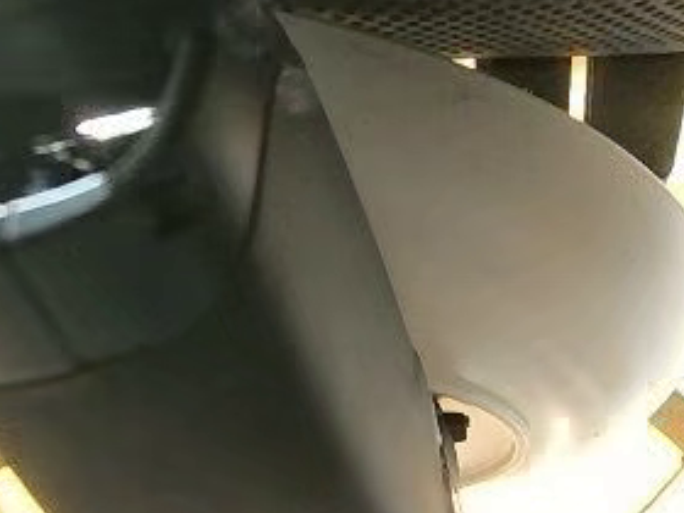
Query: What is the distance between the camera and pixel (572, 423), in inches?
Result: 4 inches
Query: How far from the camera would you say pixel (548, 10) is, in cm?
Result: 7 centimetres
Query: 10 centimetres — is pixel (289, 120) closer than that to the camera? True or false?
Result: true
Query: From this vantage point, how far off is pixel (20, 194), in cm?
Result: 6 centimetres
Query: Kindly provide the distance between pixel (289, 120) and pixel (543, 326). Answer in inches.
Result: 2 inches
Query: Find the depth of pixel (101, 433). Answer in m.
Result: 0.06 metres
